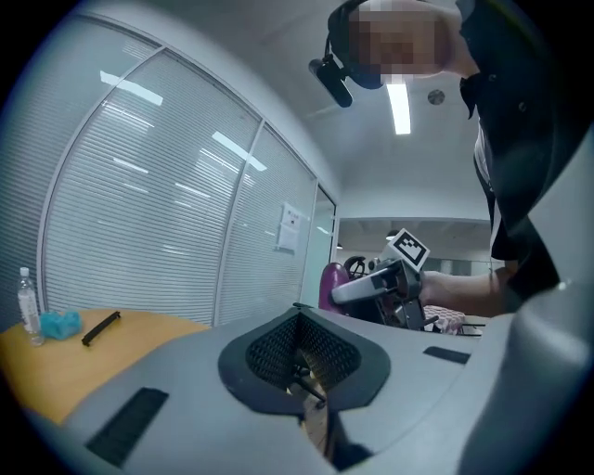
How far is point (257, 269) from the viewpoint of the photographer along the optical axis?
3.817 ft

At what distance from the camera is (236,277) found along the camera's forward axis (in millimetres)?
993

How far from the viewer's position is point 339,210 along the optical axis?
276.0 centimetres

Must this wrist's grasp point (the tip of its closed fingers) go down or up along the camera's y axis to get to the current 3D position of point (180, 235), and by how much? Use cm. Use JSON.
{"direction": "up", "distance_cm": 5.7}

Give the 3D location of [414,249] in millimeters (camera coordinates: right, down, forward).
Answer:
(192, 22, 189)

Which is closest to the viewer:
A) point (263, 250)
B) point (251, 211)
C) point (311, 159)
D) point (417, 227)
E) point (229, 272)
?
point (229, 272)

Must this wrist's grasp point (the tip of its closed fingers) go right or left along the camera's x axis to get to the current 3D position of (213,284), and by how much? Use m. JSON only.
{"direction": "left", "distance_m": 0.579}

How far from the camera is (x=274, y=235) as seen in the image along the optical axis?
4.329 ft

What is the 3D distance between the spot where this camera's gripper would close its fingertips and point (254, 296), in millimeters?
1191

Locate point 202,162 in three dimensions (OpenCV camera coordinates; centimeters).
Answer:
(-61.3, -47.5, 74.1)

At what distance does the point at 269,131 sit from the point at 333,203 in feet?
5.939

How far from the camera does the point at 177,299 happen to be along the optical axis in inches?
25.12

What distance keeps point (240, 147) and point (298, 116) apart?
1212 millimetres

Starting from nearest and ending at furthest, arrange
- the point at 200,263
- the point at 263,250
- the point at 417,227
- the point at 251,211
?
1. the point at 200,263
2. the point at 251,211
3. the point at 263,250
4. the point at 417,227

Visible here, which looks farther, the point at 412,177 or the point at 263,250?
the point at 412,177

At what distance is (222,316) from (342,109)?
105.18 inches

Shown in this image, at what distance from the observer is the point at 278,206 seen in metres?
1.361

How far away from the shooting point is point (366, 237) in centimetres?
392.9

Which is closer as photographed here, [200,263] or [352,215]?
[200,263]

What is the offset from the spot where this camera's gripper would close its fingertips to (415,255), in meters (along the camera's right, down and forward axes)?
(0.179, -0.022, 0.072)

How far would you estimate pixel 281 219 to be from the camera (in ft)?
4.595

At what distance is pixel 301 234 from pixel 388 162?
2.257 meters

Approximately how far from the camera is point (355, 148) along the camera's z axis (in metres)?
2.110

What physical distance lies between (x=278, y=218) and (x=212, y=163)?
2.499 ft

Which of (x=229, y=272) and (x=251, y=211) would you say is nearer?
(x=229, y=272)

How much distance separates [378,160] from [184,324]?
3.306 meters

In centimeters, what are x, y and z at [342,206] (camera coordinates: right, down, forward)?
(91.3, -60.5, 274.9)
